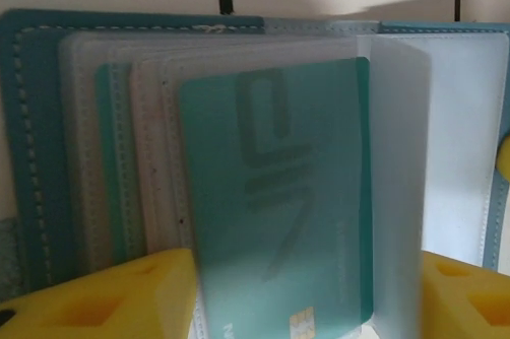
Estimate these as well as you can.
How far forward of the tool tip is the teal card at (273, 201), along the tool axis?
13 mm
